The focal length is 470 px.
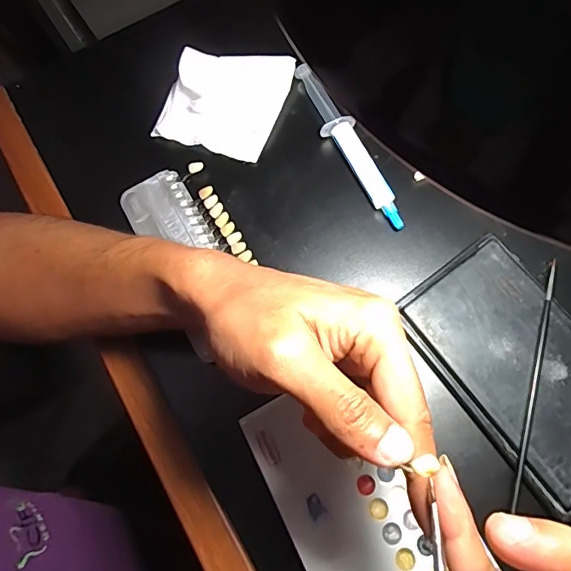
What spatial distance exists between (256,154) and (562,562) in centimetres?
31.4

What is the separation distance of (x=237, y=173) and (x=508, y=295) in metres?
0.220

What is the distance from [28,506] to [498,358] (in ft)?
1.043

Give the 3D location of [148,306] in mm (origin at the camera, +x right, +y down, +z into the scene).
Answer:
(-72, 10, 261)

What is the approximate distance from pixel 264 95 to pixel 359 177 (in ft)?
0.354

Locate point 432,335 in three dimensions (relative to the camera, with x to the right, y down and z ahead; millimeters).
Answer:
(96, 32, 305)

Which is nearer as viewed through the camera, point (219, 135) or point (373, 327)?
point (373, 327)

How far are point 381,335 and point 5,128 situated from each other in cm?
36.3

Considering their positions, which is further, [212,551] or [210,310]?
[212,551]

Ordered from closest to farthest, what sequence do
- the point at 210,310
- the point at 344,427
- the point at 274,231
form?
the point at 344,427 < the point at 210,310 < the point at 274,231

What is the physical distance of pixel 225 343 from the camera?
0.675 feet

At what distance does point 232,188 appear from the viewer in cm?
36.7

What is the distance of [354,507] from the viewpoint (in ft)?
0.932

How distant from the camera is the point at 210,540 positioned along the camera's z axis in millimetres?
297

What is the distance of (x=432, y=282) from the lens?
0.315 metres

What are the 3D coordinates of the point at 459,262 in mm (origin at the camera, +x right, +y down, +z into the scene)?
(121, -16, 317)

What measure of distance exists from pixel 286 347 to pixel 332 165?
0.711ft

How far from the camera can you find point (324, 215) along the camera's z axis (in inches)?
13.95

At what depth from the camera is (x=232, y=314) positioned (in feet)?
0.695

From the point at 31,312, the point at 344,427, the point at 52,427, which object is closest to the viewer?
the point at 344,427

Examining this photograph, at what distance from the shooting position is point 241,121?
0.371 meters

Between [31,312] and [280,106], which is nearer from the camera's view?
[31,312]

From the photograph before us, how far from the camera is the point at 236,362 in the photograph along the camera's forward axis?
19.9 centimetres
